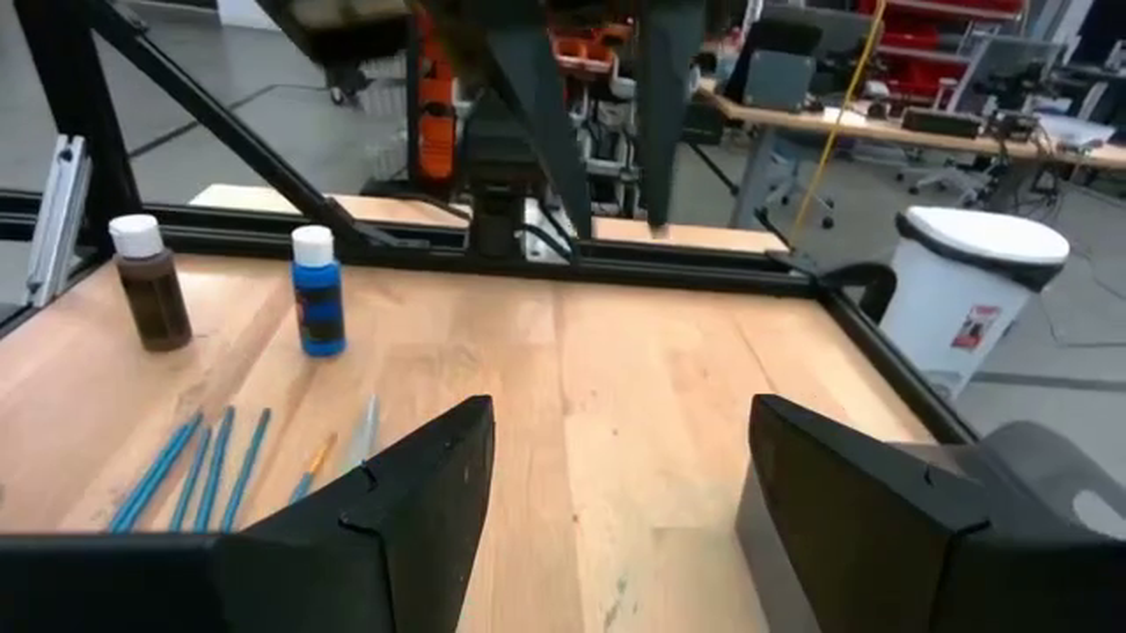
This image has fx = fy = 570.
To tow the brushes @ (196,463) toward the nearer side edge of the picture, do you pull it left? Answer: yes
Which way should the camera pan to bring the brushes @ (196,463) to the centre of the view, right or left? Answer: left
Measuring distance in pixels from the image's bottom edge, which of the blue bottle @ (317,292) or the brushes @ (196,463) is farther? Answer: the blue bottle
